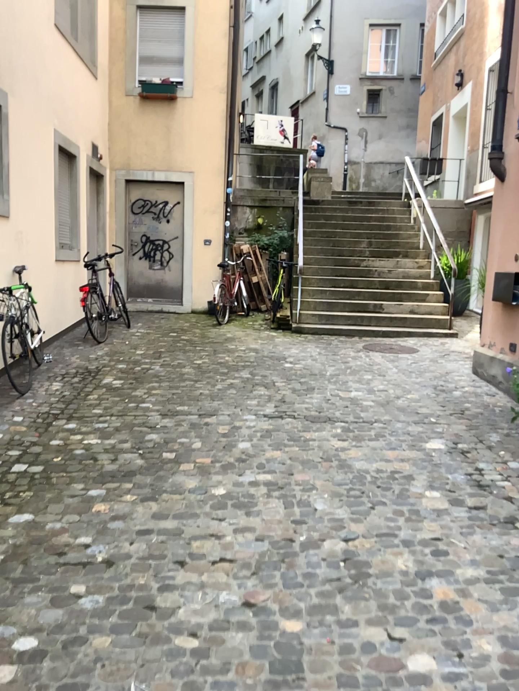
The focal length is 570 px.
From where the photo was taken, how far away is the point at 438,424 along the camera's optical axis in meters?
4.50

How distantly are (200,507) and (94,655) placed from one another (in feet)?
3.70

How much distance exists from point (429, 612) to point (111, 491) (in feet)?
6.11

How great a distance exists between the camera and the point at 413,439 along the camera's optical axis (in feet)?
13.7

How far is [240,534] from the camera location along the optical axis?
2877mm

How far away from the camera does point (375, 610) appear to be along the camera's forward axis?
7.63 feet

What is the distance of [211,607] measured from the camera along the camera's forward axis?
7.66 feet

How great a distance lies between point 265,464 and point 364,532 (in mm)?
972

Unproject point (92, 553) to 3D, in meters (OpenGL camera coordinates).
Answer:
(-0.79, -1.02, -2.70)

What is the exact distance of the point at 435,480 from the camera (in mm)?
3494

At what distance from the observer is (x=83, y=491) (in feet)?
10.9

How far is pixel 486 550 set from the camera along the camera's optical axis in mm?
2748

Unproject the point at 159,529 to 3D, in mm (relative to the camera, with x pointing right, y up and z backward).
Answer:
(-506, -978, -2918)

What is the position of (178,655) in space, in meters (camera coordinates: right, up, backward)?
(-0.29, -1.16, -2.08)

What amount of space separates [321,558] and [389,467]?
117cm

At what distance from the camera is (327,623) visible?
88.7 inches
